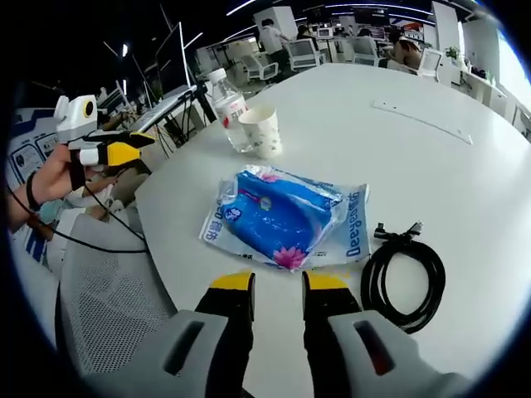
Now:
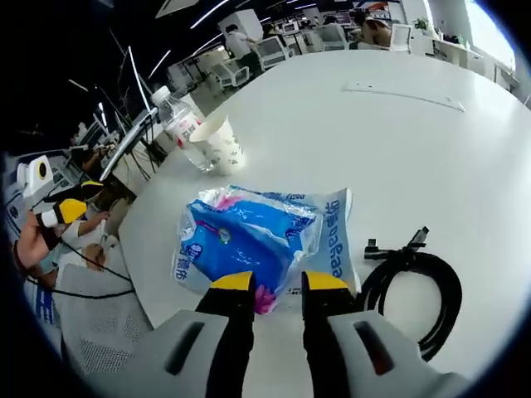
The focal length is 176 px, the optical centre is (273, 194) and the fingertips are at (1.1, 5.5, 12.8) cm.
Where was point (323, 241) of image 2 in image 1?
[347, 217]
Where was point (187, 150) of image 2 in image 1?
[231, 129]
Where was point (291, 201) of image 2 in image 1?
[323, 186]
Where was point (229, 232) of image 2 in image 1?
[271, 201]
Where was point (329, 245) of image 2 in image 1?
[350, 221]
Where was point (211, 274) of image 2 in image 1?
[244, 236]
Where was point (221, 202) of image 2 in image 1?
[264, 177]
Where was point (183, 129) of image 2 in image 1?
[233, 110]
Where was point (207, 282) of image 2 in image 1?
[239, 244]
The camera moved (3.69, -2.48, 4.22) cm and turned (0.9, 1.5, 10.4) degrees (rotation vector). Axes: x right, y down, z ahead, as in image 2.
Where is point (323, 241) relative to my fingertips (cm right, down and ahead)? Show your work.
Match in image 1: (347, 217)
Lens distortion: small
Without the rotation = (347, 217) rotated by (-0.9, -1.5, -10.4) degrees = (345, 206)
Shift in y = 206 - 241 = -35 px
Pixels from centre = 206 - 194 = 12 px
Depth = (focal length × move down - pixels from centre × move ahead) / shift = (176 × (-2.48) - 12 × 4.22) / (-35) = (-436.48 - 50.64) / (-35) = -487.12 / (-35) = 13.9 cm
Right of the camera ≈ 4.2 cm
Down from the camera ≈ 4.0 cm
Offset = (right, down, depth) - fingertips = (4.2, 4.0, 13.9) - (1.1, 5.5, 12.8) = (3.1, -1.5, 1.1) cm
Between the fingers? maybe
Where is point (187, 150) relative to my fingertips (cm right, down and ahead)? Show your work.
Match in image 1: (231, 129)
Lens distortion: too large to triangulate
Depth ≈ 26.4 cm
Right of the camera ≈ -14.5 cm
Down from the camera ≈ -7.4 cm
Offset = (right, down, depth) - fingertips = (-14.5, -7.4, 26.4) - (1.1, 5.5, 12.8) = (-15.6, -12.9, 13.6) cm
Between the fingers? no
